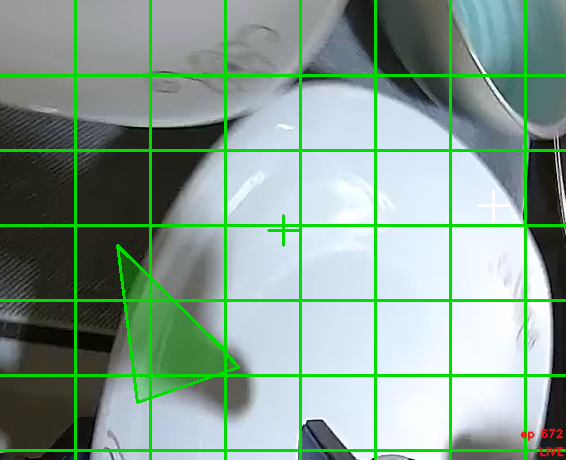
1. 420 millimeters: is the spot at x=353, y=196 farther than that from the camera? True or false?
False
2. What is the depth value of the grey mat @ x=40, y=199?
About 154 millimeters from the camera.
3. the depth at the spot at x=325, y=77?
The camera is 218 millimeters from the spot at x=325, y=77.
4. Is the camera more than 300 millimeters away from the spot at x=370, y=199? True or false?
False
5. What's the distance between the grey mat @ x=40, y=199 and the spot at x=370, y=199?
roughly 98 millimeters
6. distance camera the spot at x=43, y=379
Depth: 154 millimeters.
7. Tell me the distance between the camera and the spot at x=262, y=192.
About 168 millimeters from the camera.
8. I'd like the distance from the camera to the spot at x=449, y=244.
The spot at x=449, y=244 sits about 222 millimeters away.
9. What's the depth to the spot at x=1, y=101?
131 millimeters, roughly.
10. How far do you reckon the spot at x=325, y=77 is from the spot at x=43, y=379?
Somewhere around 140 millimeters.
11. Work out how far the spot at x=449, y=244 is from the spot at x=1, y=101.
It's about 159 millimeters.
